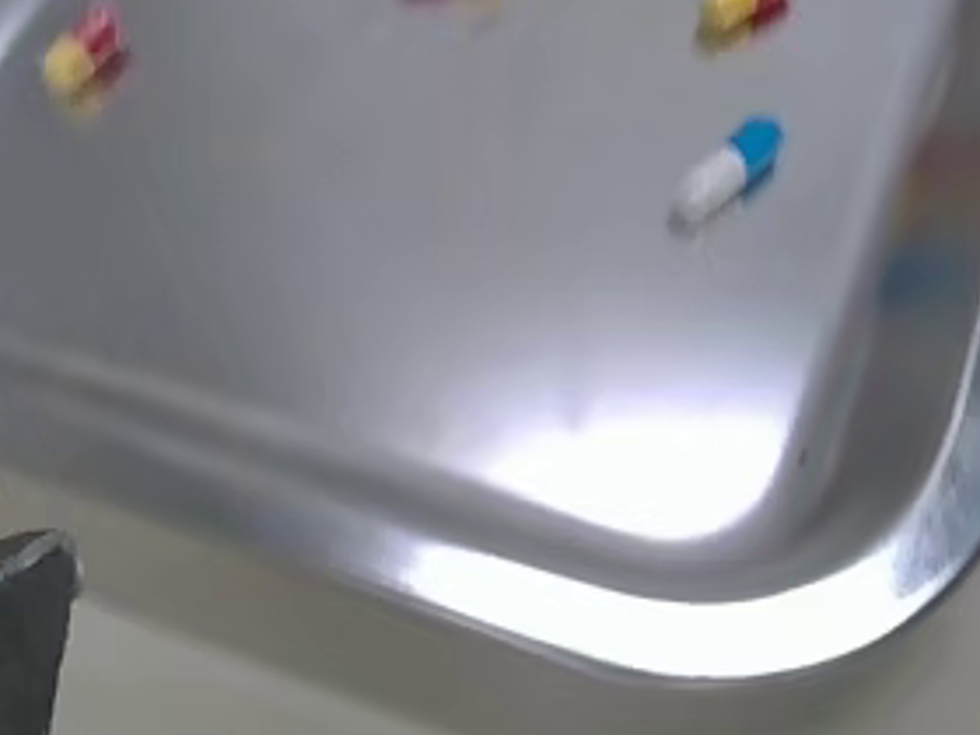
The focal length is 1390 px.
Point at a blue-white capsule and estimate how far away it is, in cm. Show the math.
Position in the image: (743, 162)
Opposite edges: (676, 221), (779, 127)
Size in pixels = sqrt((779 - 676)**2 + (221 - 127)**2) = 139 px
Real size ~ 2.4 cm
Distance from the camera = focal length * real size / size in pixels = 1390 * 2.4 / 139 = 24.0 cm
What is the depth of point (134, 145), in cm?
25.0
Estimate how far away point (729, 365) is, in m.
0.219
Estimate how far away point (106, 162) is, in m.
0.249
